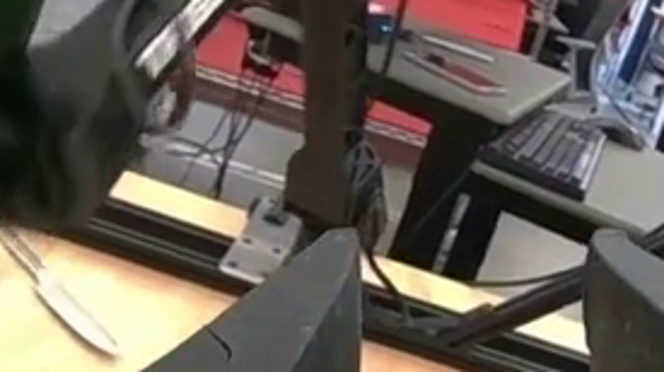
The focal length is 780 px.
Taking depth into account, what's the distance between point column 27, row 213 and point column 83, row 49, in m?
0.078 meters

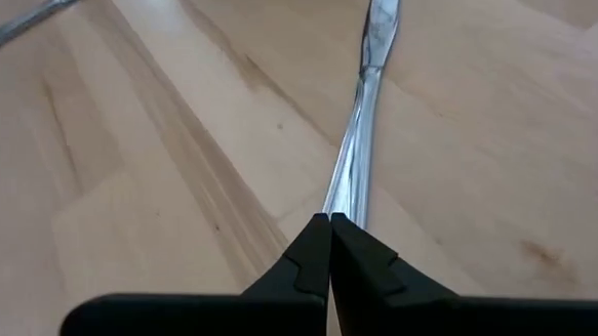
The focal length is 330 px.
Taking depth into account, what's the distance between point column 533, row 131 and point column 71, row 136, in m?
0.251 meters

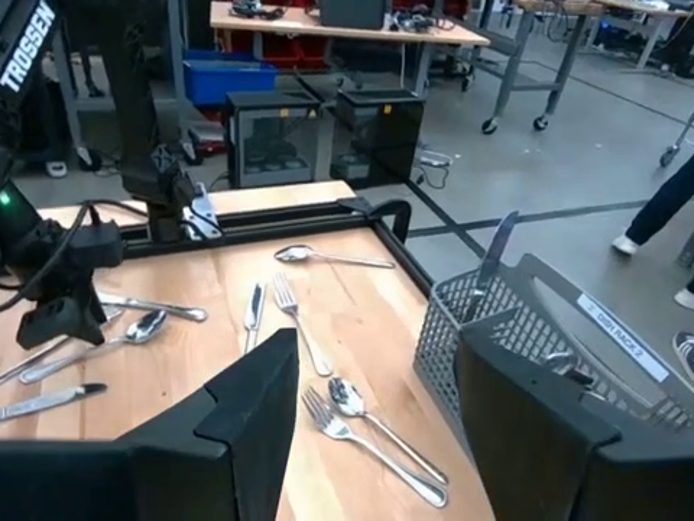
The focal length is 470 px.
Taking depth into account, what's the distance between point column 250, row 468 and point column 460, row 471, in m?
0.508 meters

